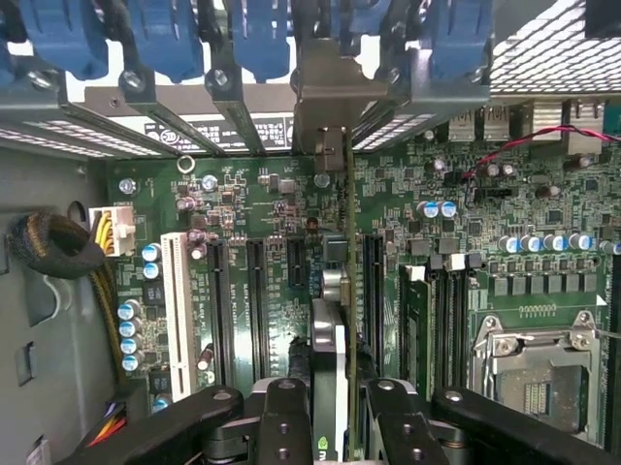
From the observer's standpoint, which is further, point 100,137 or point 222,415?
point 100,137

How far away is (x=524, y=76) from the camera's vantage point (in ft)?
0.470

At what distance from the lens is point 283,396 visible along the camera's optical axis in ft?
0.325

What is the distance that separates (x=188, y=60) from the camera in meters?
0.081

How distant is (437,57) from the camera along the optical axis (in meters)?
0.084

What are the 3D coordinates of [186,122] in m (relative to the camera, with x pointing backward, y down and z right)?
(-0.117, -0.035, -0.038)

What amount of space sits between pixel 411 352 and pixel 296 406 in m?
0.120

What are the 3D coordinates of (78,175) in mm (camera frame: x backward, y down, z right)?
(-183, -30, -112)

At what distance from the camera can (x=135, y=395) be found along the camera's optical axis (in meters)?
0.193

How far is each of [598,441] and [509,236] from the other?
0.137 meters

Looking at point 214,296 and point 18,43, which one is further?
point 214,296

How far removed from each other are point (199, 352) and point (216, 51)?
163mm

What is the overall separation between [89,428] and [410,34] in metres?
0.213

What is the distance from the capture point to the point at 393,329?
21.1cm

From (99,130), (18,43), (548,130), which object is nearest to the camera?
(18,43)

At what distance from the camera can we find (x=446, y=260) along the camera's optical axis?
19.9 cm

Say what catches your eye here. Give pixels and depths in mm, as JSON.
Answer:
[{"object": "motherboard", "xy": [253, 223], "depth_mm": 203}, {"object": "gpu", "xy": [330, 359], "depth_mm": 135}, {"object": "blue slot clips", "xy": [154, 38], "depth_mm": 76}]

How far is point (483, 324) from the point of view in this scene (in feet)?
0.703
